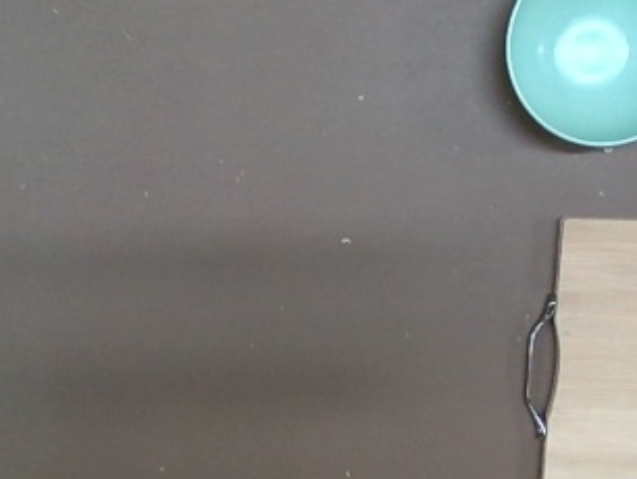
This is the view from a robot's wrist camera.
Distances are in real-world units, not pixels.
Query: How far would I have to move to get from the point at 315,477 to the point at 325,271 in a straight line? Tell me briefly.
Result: Approximately 173 mm.
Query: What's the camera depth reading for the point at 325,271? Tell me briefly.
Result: Somewhere near 633 mm.
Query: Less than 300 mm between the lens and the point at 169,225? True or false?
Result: false
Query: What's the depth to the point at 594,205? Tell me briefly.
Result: Maybe 601 mm.
